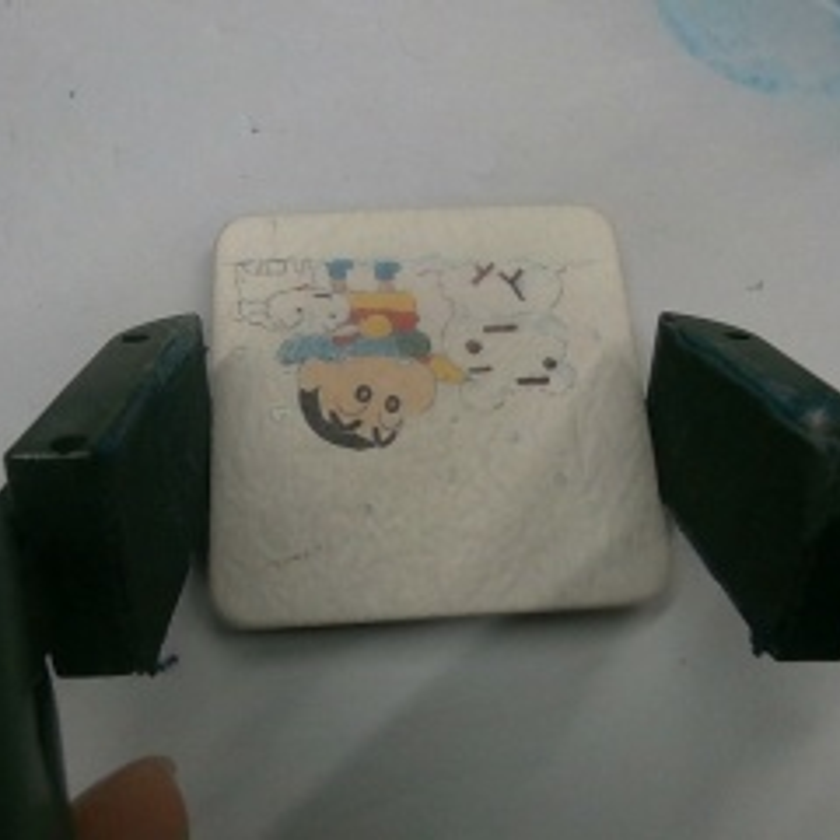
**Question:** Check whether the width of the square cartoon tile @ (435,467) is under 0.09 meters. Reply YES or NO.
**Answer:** YES

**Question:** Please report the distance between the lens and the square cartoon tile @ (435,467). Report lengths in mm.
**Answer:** approx. 95 millimeters

